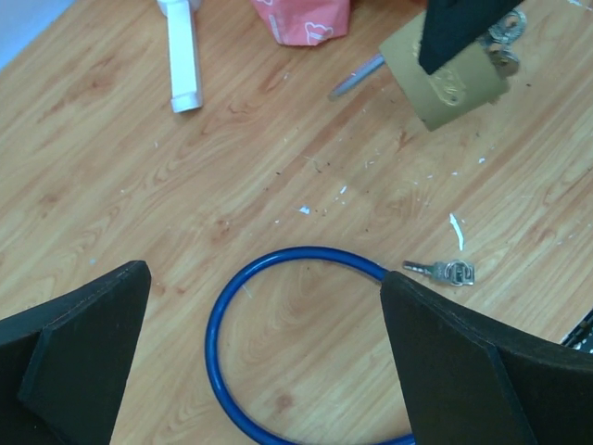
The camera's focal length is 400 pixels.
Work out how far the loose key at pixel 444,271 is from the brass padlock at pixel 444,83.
approx 0.158m
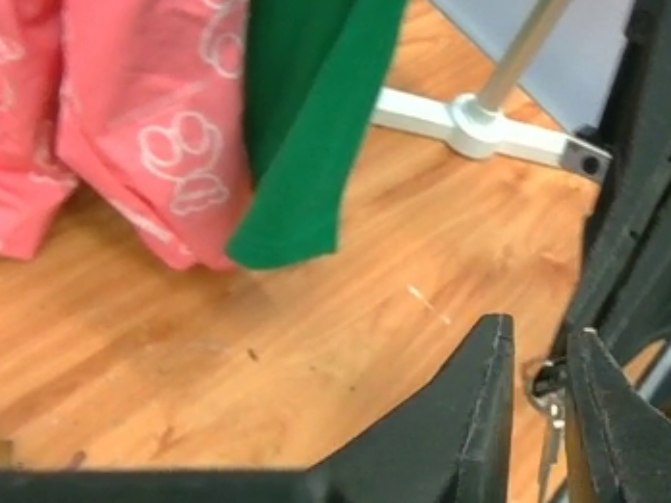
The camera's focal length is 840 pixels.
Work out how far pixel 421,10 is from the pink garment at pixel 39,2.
approx 0.520m
